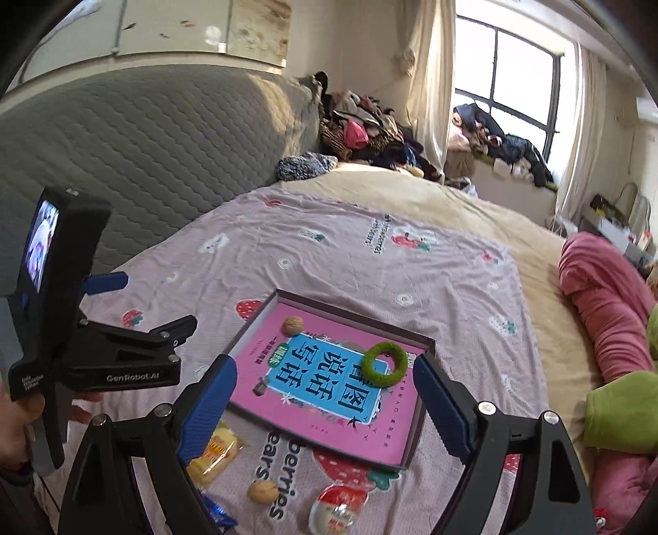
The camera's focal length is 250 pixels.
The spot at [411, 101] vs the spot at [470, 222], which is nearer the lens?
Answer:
the spot at [470, 222]
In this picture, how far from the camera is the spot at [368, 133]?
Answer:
That's 153.1 cm.
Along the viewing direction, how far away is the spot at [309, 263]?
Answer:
Somewhere near 57.1 cm.
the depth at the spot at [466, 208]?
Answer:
The depth is 105.6 cm.
